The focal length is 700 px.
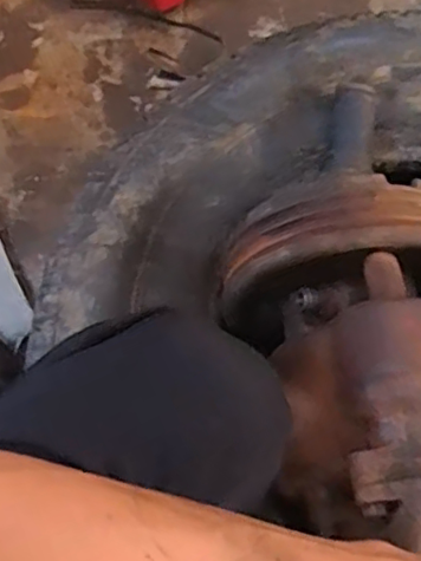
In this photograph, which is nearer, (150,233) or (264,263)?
(264,263)

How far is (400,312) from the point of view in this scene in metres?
0.474

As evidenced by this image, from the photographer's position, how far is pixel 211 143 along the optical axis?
63.3 cm

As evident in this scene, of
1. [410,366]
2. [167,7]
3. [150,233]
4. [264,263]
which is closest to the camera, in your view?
[410,366]

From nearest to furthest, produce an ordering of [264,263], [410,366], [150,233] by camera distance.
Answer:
[410,366] < [264,263] < [150,233]

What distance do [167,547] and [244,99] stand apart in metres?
0.428

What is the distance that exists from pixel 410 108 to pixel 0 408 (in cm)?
44.8

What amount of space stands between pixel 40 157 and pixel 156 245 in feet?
0.876

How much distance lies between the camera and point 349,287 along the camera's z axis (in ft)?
1.795

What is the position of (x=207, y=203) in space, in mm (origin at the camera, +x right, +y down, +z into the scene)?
(-2, -71, 631)

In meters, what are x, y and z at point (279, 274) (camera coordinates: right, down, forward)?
(0.054, -0.006, 0.540)

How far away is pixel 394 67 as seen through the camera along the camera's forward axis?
2.100ft

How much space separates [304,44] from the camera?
64.4cm

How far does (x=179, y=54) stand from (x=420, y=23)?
0.320 metres

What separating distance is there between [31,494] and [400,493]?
219mm

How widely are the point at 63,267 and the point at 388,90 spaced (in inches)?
13.46

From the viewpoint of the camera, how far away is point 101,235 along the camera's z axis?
1.922ft

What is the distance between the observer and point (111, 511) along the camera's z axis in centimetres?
33.1

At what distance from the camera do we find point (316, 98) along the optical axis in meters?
0.645

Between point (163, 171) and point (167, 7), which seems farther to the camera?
point (167, 7)

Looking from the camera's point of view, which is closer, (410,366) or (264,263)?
(410,366)

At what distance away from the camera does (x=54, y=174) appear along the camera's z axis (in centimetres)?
80.4

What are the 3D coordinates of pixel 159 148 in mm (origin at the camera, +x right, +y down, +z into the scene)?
(-45, -119, 618)
